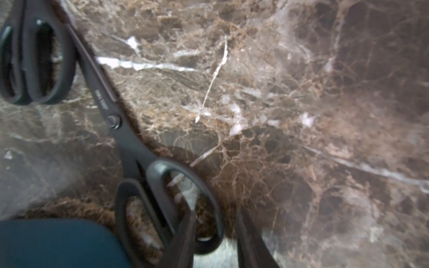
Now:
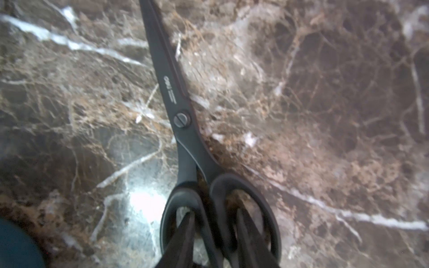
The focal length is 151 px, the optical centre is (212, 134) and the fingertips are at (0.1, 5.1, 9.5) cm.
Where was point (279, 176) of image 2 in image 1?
[344, 152]
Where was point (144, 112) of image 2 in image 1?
[201, 111]
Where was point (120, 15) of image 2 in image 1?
[173, 32]
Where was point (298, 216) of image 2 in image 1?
[374, 193]
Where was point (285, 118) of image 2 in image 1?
[341, 91]
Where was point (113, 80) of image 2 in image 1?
[172, 88]
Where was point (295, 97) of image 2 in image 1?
[348, 69]
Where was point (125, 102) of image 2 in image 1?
[184, 106]
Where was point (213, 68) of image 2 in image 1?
[260, 59]
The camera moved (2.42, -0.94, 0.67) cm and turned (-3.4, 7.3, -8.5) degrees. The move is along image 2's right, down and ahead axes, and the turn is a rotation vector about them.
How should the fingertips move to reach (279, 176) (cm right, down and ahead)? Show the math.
Same point in image 1: (344, 152)
Lens distortion: small
Corrected for the turn = (344, 152) rotated by (3.4, -7.3, 8.5) degrees = (310, 158)
Shift in x = 310 - 279 = 31 px
Pixels from centre = 310 - 212 = 98 px
Depth = (focal length · move right - pixels from centre · move ahead) / shift = (151 · 2.42 - 98 · 0.67) / 31 = (365.42 - 65.66) / 31 = 299.76 / 31 = 9.7 cm
Right of the camera ≈ 4.3 cm
Down from the camera ≈ 2.5 cm
From the fingertips = (right, down, depth) - fingertips = (4.3, 2.5, 9.7) - (0.1, 5.1, 9.5) = (4.2, -2.6, 0.2) cm
Would closing now pinch that exact spot? no
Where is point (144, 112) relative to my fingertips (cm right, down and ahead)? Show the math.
Same point in image 1: (201, 111)
Lens distortion: small
Corrected for the turn = (201, 111) rotated by (3.4, -7.3, 8.5) degrees = (186, 98)
Shift in x = 186 - 144 = 42 px
Pixels from centre = 186 - 212 = -26 px
Depth = (focal length · move right - pixels from centre · move ahead) / shift = (151 · 2.42 - (-26) · 0.67) / 42 = (365.42 - (-17.42)) / 42 = 382.84 / 42 = 9.1 cm
Right of the camera = (x - centre x) · depth / focal length = (144 - 212) · 9.1 / 151 = -4.1 cm
Down from the camera = (y - centre y) · depth / focal length = (112 - 134) · 9.1 / 151 = -1.3 cm
From the fingertips = (right, down, depth) - fingertips = (-4.1, -1.3, 9.1) - (0.1, 5.1, 9.5) = (-4.2, -6.4, -0.4) cm
Would closing now pinch that exact spot? no
